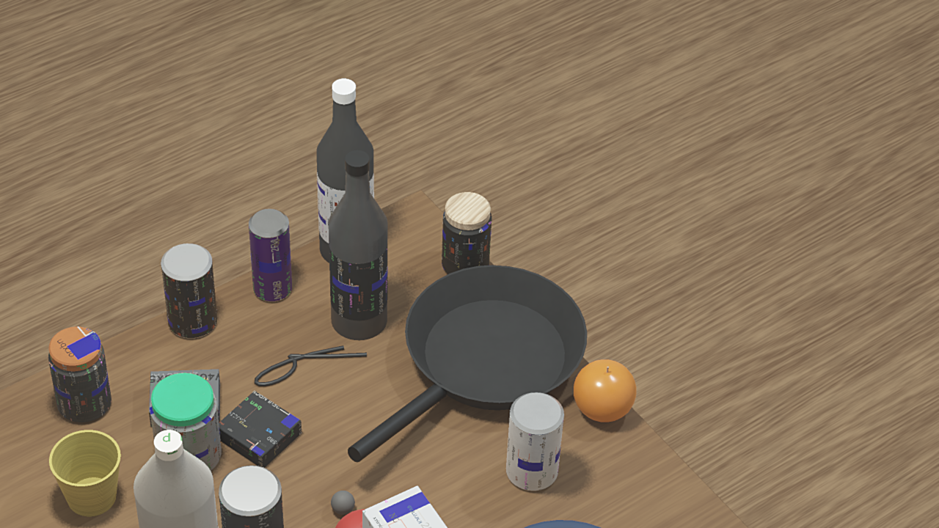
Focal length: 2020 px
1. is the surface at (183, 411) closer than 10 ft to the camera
Yes
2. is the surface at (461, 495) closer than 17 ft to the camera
Yes
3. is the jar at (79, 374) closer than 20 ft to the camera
Yes
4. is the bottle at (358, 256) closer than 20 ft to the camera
Yes
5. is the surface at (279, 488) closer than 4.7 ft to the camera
No
